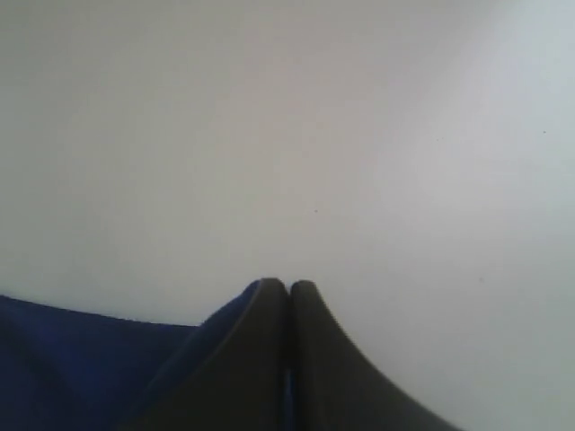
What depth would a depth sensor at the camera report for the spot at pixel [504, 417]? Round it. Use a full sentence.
The spot at pixel [504, 417] sits 9 in from the camera.
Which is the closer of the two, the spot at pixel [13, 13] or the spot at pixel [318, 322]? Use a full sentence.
The nearer to the camera, of the spot at pixel [13, 13] and the spot at pixel [318, 322], is the spot at pixel [318, 322].
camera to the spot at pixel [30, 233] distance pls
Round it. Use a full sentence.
The spot at pixel [30, 233] is at a depth of 9 in.
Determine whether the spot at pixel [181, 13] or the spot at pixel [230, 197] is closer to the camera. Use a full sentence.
Depth-wise, of the spot at pixel [181, 13] and the spot at pixel [230, 197], the nearer is the spot at pixel [230, 197].
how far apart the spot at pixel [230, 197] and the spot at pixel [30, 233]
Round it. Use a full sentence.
The real-world distance between the spot at pixel [230, 197] and the spot at pixel [30, 233] is approximately 4 in.
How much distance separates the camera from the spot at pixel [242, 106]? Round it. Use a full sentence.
The depth of the spot at pixel [242, 106] is 11 in.
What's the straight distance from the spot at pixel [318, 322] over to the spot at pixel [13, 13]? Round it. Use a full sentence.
In the real scene, the spot at pixel [318, 322] and the spot at pixel [13, 13] are separated by 13 in, point to point.
